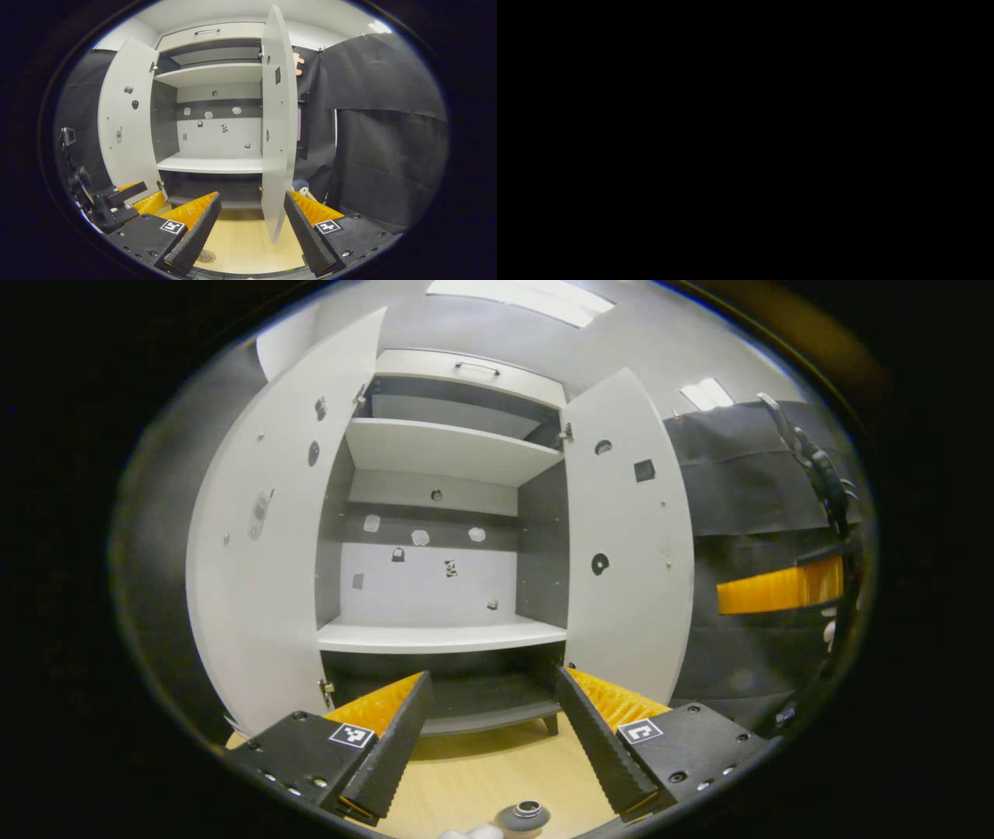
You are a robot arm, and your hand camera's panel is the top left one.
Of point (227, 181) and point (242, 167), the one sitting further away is point (227, 181).
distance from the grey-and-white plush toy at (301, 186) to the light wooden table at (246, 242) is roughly 15.9 inches
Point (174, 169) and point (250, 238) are 19.1 inches apart.
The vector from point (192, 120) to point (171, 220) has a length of 29.0 inches.
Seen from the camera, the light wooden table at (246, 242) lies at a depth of 15.8 inches.
